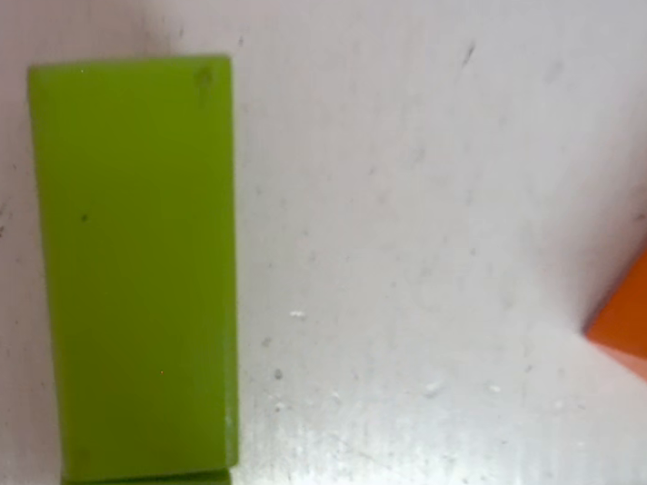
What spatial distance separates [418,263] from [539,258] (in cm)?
2.5

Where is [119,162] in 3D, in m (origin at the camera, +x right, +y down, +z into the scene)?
(-0.030, -0.011, 0.087)

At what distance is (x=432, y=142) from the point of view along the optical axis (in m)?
0.13

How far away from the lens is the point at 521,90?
138 millimetres

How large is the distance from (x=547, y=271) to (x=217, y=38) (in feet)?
0.26

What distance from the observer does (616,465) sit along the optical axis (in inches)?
6.19

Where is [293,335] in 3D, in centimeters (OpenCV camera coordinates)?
(-0.7, 1.8, 12.9)

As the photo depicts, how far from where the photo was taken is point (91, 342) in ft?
0.29

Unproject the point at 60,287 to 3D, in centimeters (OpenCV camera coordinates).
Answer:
(-3.9, 0.6, 8.6)

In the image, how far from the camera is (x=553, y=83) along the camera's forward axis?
0.14 m

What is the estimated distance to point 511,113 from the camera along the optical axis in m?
0.14

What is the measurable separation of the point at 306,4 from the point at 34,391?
0.09 m

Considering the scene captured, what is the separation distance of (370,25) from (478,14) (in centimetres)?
2.0

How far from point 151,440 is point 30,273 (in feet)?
0.14

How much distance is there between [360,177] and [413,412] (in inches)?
1.92

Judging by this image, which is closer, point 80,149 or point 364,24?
point 80,149

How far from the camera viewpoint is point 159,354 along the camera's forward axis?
9.1cm

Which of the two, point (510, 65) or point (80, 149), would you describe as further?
point (510, 65)

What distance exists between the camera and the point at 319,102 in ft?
0.41

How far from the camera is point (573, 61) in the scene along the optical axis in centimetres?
14.1
